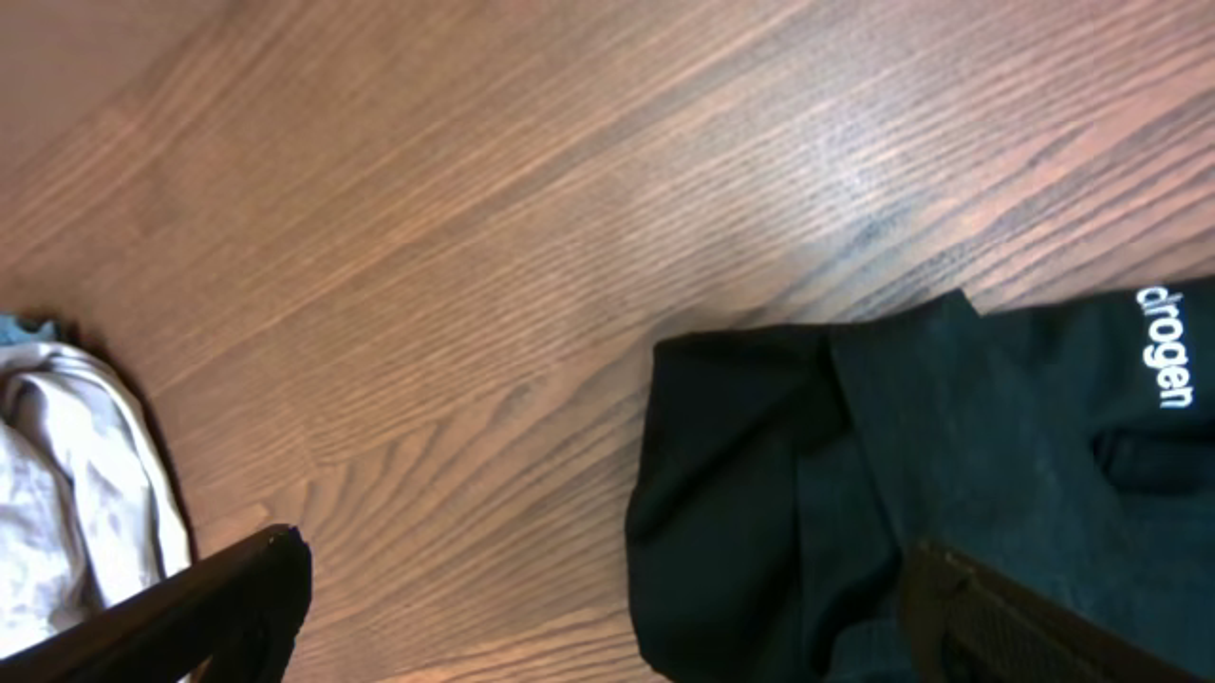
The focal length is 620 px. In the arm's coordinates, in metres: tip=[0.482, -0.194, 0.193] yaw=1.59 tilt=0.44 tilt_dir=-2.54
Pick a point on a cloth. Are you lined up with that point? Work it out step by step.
Cloth: at (95, 541)
Spot straight below the gripper: (709, 388)
Offset right in the picture ≈ -0.344 m
Offset up in the picture ≈ -0.106 m
Picture right, in the arm's axes = (cos(yaw), sin(yaw)) = (cos(1.59), sin(1.59)) = (-0.019, 1.000)
Picture up, in the arm's axes = (-sin(yaw), cos(yaw)) = (-1.000, -0.019)
Move = offset right × picture right + offset up × picture up = -0.344 × (-0.019, 1.000) + (-0.106) × (-1.000, -0.019) = (0.113, -0.342) m
New position = tip + move = (0.482, -0.194) + (0.113, -0.342) = (0.595, -0.536) m
Length of the move = √(0.113² + (-0.342)²) = 0.360 m
Lined up (within 0.02 m)? 0.360 ≥ 0.02, so no
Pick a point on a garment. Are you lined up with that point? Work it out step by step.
Garment: at (1001, 435)
Spot straight below the gripper: (709, 388)
Offset right in the picture ≈ 0.106 m
Offset up in the picture ≈ -0.008 m
Picture right, in the arm's axes = (cos(yaw), sin(yaw)) = (cos(1.59), sin(1.59)) = (-0.019, 1.000)
Picture up, in the arm's axes = (-sin(yaw), cos(yaw)) = (-1.000, -0.019)
Move = offset right × picture right + offset up × picture up = 0.106 × (-0.019, 1.000) + (-0.008) × (-1.000, -0.019) = (0.006, 0.106) m
New position = tip + move = (0.482, -0.194) + (0.006, 0.106) = (0.488, -0.088) m
Length of the move = √(0.006² + 0.106²) = 0.106 m
Lined up (within 0.02 m)? 0.106 ≥ 0.02, so no
